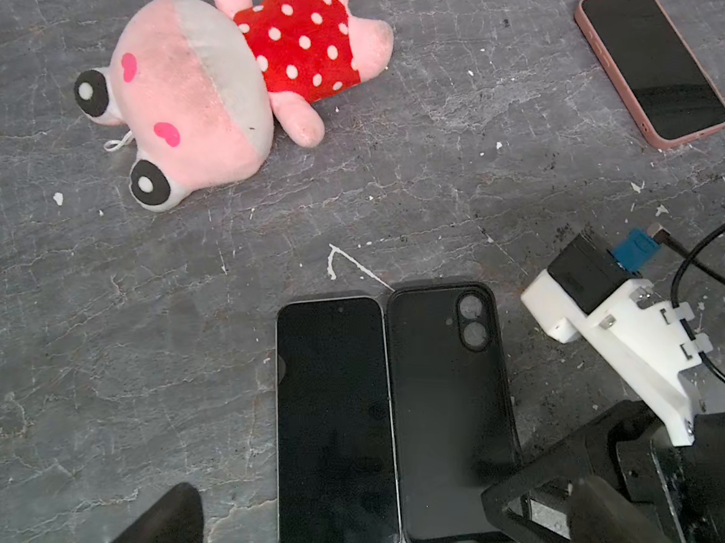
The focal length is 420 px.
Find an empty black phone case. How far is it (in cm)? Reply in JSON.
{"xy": [449, 417], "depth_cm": 26.7}
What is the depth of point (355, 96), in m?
0.345
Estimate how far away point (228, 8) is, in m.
0.285
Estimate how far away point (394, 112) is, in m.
0.341
